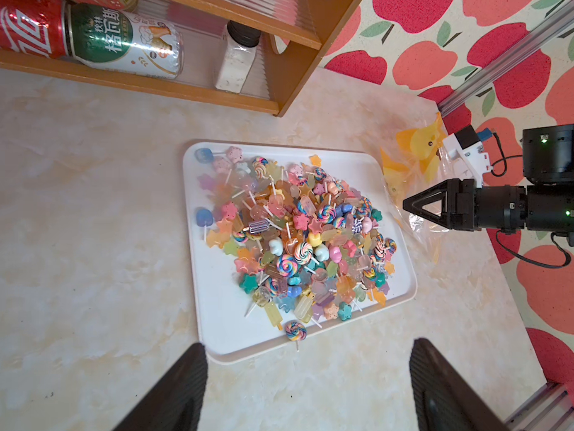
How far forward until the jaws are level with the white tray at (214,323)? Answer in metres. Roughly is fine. 0.17 metres
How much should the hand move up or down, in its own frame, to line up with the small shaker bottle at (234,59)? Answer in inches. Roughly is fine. 3 inches up
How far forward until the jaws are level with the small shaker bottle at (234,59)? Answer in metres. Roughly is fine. 0.36 metres
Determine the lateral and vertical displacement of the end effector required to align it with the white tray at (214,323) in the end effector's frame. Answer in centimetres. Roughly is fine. 11 centimetres left / 18 centimetres down
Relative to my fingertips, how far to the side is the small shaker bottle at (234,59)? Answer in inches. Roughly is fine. 4 inches left
